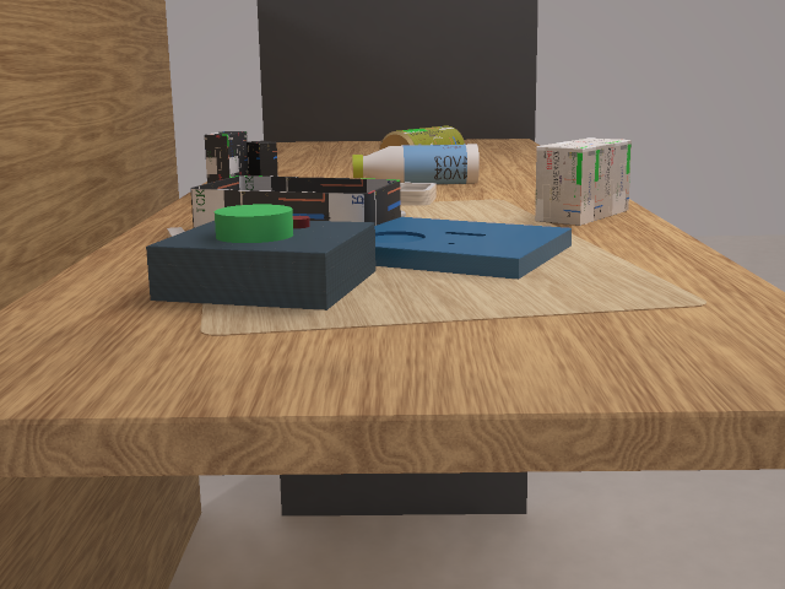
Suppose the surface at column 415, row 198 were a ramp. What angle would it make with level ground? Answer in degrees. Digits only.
90

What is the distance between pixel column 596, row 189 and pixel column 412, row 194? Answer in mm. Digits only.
216

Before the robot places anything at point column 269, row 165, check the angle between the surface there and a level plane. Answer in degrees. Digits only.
90

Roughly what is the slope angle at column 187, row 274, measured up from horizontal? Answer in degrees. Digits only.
90

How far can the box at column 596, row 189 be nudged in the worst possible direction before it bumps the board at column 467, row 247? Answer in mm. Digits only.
99

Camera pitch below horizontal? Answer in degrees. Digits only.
14

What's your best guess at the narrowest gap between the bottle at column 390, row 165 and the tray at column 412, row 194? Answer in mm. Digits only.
87

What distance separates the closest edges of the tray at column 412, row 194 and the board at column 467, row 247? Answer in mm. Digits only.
171

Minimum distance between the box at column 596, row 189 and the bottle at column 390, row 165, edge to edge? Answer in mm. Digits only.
217

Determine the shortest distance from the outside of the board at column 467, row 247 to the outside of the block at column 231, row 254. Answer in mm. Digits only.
16

